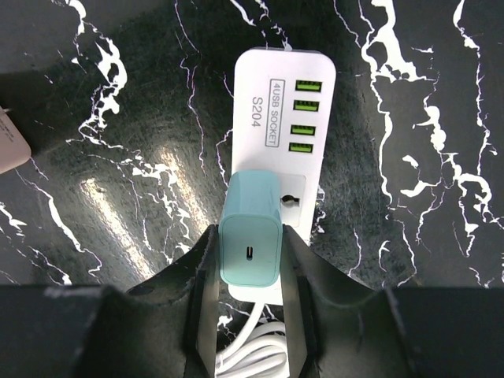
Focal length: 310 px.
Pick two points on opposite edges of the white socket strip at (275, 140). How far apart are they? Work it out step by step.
Real span ≈ 4.8 cm
Endpoints: (233, 134), (324, 149)
Span in the image = √((324 − 233)² + (149 − 134)²) = 92 px
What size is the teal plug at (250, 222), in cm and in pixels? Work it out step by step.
Real span ≈ 5.8 cm
Endpoints: (250, 170), (250, 286)
Span in the image = 286 − 170 = 116 px
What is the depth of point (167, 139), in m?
0.20
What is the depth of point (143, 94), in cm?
18.7
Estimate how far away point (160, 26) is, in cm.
17.0
